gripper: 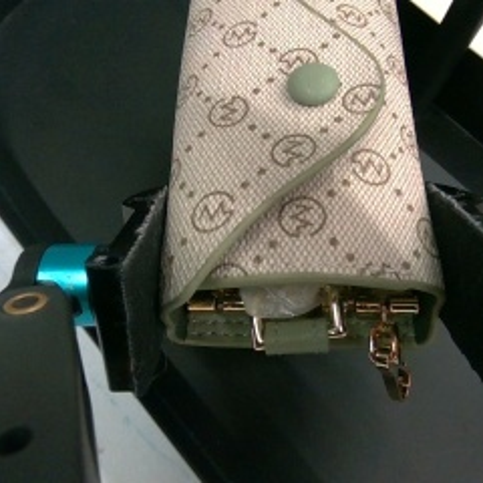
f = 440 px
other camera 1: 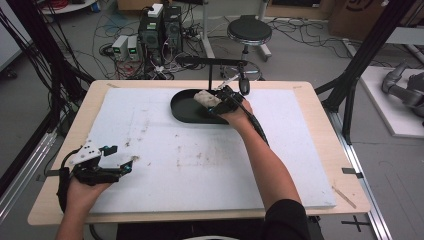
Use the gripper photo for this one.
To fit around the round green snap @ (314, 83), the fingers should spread 0.011 meters.
